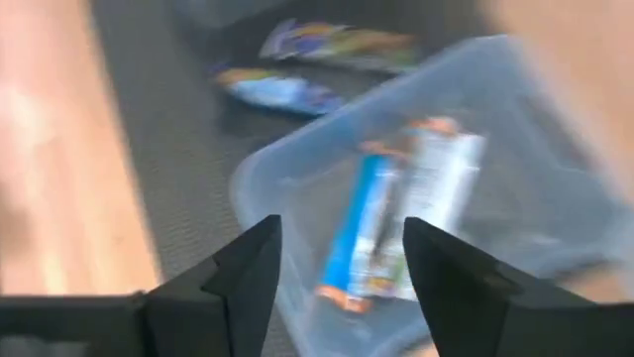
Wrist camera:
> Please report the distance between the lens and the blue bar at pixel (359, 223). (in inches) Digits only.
9.3
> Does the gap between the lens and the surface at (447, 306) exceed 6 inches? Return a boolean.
False
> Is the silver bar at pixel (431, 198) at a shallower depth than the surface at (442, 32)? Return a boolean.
True
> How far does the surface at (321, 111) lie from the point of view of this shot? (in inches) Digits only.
10.1
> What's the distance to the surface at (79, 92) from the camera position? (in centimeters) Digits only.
32.8
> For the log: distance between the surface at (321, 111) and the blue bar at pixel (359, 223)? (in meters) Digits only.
0.093
